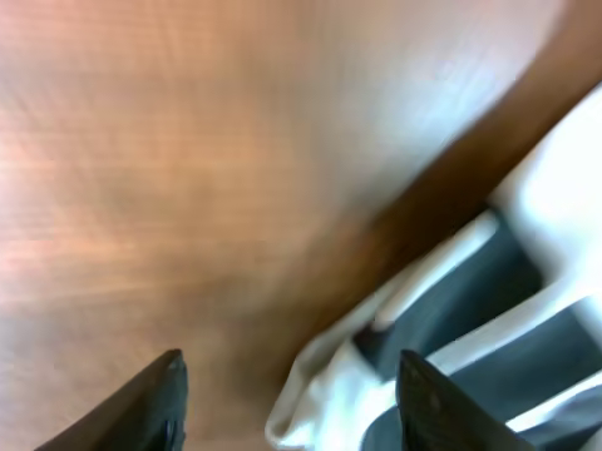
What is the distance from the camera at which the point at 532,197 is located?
0.138 meters

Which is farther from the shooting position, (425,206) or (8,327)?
(425,206)

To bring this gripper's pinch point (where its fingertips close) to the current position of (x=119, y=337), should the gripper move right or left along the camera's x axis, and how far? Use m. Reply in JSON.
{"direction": "left", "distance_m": 0.048}

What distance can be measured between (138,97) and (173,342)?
0.225ft

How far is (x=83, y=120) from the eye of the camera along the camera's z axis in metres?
0.093

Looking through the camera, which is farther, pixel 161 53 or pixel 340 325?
pixel 340 325

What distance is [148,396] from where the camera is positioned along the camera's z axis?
7.1 centimetres

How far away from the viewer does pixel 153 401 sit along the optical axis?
0.238 ft

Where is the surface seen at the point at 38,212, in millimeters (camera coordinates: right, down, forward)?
(-63, -3, 96)

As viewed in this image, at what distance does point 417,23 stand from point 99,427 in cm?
12.1

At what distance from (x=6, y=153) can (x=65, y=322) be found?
0.147 ft

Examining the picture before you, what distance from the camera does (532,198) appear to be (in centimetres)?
13.8

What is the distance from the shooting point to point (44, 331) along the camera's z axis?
10.4cm

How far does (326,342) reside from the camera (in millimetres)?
133

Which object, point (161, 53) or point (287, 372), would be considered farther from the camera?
point (287, 372)

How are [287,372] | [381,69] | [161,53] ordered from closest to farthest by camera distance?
[161,53], [381,69], [287,372]

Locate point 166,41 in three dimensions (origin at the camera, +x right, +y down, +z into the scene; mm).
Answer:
(-32, -43, 94)

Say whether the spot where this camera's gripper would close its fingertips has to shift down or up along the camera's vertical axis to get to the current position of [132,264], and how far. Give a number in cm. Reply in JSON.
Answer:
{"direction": "up", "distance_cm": 2.3}

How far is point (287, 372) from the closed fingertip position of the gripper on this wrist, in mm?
44

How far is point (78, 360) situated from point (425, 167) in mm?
117

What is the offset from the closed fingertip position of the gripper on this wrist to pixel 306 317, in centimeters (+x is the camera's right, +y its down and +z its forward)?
(0.4, -0.4, 3.7)

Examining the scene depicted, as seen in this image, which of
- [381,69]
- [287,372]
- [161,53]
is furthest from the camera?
[287,372]

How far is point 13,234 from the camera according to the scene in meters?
0.095

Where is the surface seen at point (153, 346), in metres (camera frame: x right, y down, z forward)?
(-0.043, 0.035, 0.116)

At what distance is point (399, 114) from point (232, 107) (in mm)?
50

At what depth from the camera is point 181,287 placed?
11.4 cm

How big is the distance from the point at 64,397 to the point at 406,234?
0.372 ft
